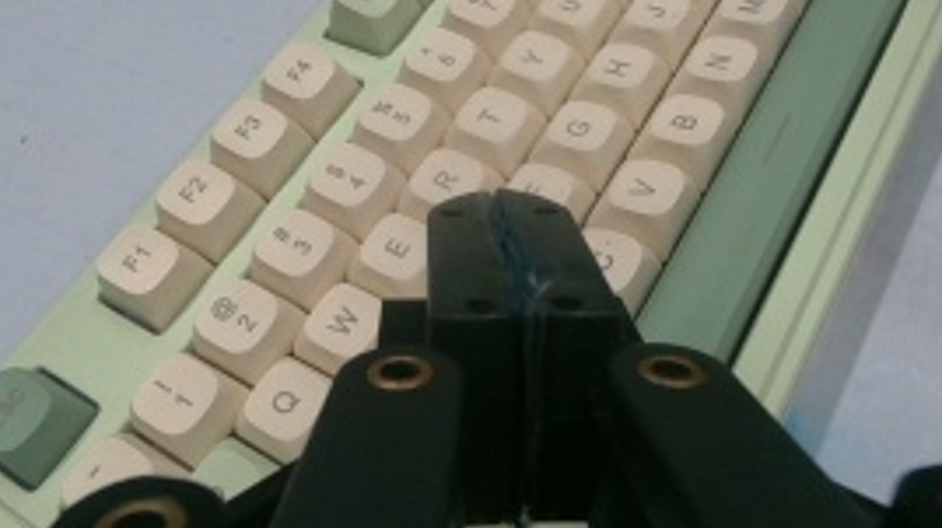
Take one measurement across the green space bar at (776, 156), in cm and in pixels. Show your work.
Physical size: about 1.8 cm
Edges: (735, 137), (817, 176)
Size in the image = sqrt((817 - 735)^2 + (176 - 137)^2) = 91 px
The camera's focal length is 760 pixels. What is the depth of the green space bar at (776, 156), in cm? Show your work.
Depth = focal length * physical size / size in the image = 760 * 1.8 / 91 = 15.0 cm
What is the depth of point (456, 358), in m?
0.085
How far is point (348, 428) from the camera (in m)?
0.070
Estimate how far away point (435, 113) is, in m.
0.167
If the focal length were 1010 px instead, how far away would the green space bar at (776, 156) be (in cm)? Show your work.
Depth = focal length * physical size / size in the image = 1010 * 1.8 / 91 = 20.0 cm
